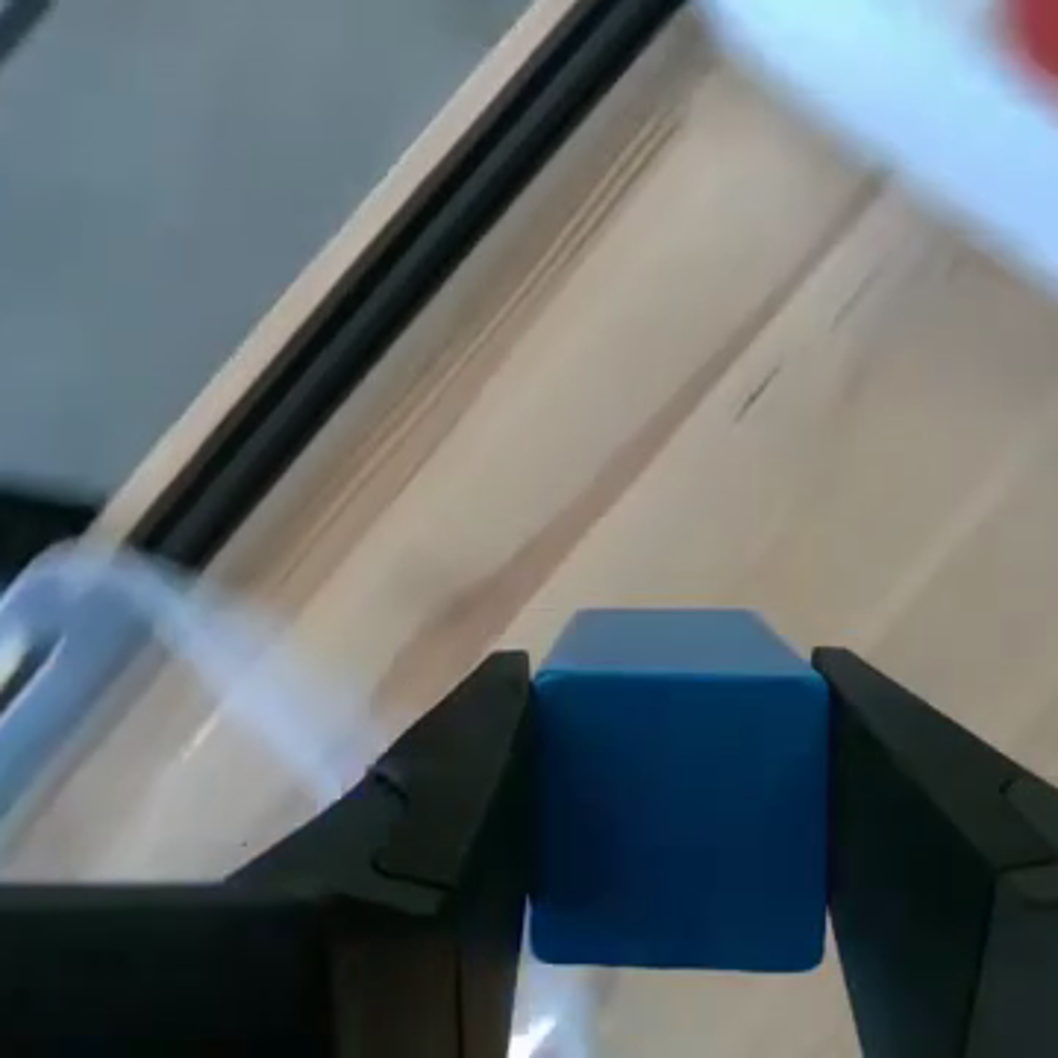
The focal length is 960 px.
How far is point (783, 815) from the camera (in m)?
0.088
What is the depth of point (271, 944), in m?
0.036
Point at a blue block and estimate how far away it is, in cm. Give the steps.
Position in the image: (683, 703)
Edge pixels: (540, 788), (828, 793)
Apparent size = √((828 − 540)² + (793 − 788)²) = 288 px
Physical size ≈ 2.7 cm
Depth = focal length × physical size ÷ apparent size = 960 × 2.7 ÷ 288 = 9.0 cm
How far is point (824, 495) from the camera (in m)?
0.291
